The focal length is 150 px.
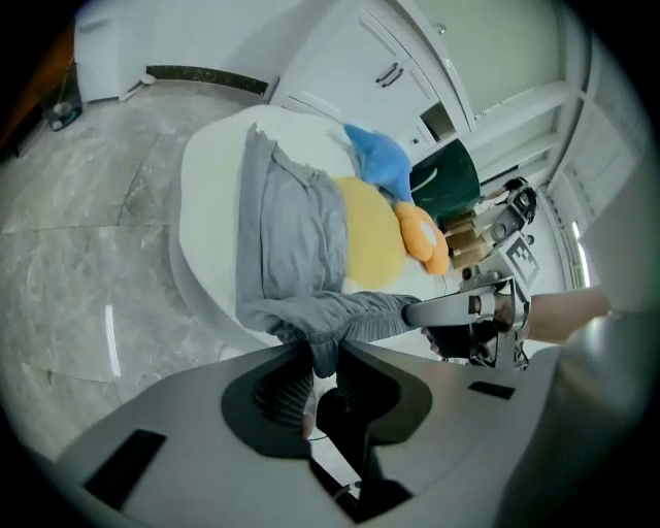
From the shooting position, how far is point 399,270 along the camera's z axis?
0.44 meters

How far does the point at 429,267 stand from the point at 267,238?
51.6cm

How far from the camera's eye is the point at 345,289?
330 millimetres

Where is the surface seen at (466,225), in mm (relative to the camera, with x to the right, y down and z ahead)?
(1875, -536, 1669)

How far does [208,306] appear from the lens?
0.615 ft

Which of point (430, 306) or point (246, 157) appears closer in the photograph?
point (430, 306)

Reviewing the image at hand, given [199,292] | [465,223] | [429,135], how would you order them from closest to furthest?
[199,292] → [429,135] → [465,223]

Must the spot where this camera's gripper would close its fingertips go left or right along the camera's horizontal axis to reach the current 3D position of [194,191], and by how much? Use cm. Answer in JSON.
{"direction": "left", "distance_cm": 21.2}

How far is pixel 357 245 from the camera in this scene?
365mm

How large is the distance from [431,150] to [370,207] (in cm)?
88.5

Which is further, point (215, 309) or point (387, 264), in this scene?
point (387, 264)

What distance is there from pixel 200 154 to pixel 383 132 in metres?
0.87

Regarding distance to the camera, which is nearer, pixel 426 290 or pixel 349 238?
pixel 349 238

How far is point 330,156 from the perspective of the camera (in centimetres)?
46.1

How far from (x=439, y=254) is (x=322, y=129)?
0.64 metres

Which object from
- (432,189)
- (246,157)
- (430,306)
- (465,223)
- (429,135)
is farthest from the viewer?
(465,223)

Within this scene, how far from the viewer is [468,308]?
112 mm

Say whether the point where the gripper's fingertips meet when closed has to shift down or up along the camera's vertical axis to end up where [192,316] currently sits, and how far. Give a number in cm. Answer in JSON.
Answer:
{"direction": "down", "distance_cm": 7.1}

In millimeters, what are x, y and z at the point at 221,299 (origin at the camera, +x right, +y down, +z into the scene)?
(-142, 46, 182)

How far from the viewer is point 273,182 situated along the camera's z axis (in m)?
0.24

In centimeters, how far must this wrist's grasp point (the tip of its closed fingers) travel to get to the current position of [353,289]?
23.6

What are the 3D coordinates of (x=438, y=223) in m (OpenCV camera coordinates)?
(1.590, -0.598, 1.927)

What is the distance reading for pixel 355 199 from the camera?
0.41 metres

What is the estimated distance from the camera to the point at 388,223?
1.480 ft

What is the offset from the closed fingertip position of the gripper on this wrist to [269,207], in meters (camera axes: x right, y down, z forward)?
(-0.099, -0.143, 0.118)

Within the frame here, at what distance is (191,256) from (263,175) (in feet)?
0.56

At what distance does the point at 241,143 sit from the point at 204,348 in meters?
0.46
